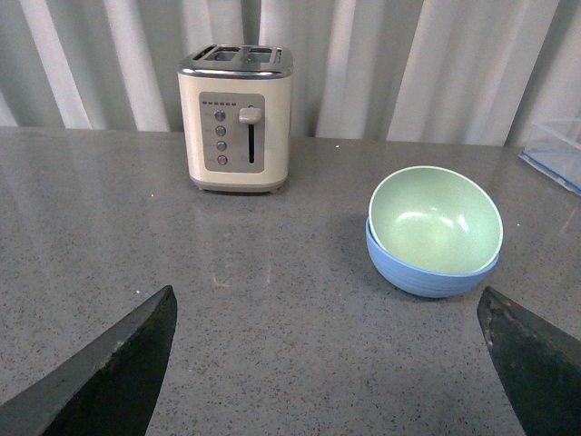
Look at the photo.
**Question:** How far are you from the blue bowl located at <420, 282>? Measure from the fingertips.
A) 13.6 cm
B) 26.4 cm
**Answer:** B

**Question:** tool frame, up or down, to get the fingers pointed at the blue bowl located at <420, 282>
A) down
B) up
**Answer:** A

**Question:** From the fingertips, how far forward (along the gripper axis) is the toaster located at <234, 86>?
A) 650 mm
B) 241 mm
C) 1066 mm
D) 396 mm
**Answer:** D

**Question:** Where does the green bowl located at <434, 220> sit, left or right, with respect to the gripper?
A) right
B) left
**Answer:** A

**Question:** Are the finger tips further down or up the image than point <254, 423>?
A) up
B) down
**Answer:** A

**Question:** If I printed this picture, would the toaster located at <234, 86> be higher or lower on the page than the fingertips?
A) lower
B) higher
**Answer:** B

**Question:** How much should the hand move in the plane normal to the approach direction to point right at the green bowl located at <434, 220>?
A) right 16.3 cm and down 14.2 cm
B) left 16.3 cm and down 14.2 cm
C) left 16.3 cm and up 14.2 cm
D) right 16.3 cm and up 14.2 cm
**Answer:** A

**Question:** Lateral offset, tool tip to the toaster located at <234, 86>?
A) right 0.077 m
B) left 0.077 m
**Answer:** B

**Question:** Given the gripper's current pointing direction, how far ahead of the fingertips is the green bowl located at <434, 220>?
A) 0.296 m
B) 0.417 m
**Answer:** A

